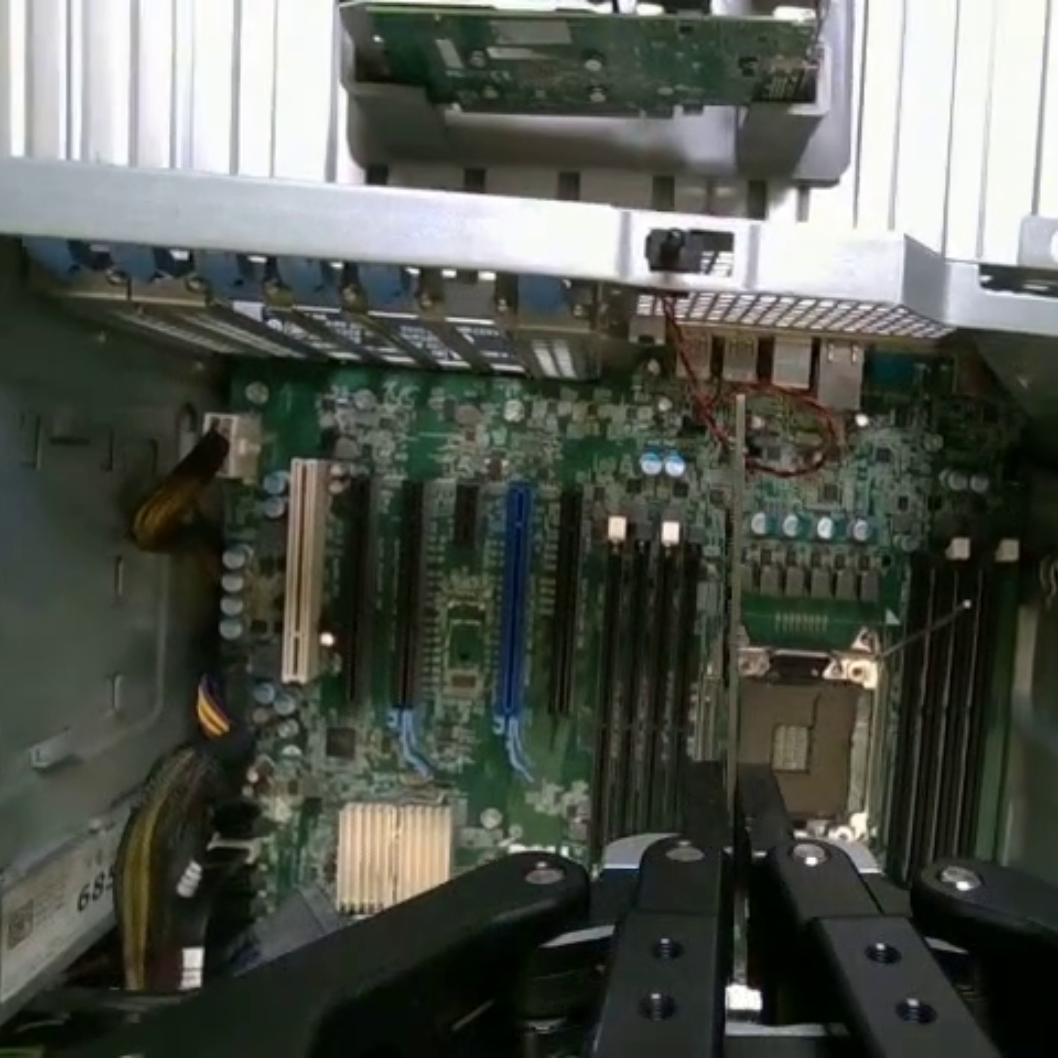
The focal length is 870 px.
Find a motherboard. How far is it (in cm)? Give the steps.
Position in the image: (483, 574)
Edges: (221, 639), (918, 627)
Apparent size = sqrt((918 - 221)^2 + (639 - 627)^2) = 697 px
True size ≈ 27.9 cm
Distance from the camera = focal length * true size / apparent size = 870 * 27.9 / 697 = 34.8 cm
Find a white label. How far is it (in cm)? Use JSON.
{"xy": [62, 902], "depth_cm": 26.5}
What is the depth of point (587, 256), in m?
0.194
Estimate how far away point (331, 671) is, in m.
0.345
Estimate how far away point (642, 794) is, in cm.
35.2
